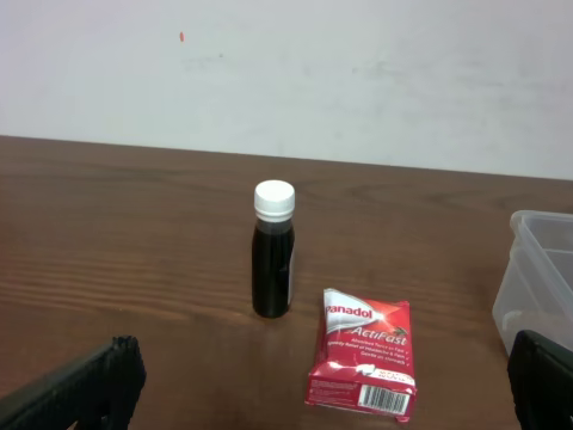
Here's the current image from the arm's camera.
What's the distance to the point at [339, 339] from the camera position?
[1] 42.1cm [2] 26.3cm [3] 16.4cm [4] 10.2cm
2
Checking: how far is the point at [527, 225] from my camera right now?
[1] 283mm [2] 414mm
1
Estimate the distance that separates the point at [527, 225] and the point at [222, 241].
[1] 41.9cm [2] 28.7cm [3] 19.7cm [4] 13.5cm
2
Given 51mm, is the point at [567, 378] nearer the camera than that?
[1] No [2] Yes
1
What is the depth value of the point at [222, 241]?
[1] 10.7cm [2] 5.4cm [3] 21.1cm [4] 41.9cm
4
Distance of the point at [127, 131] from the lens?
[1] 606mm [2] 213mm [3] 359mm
1
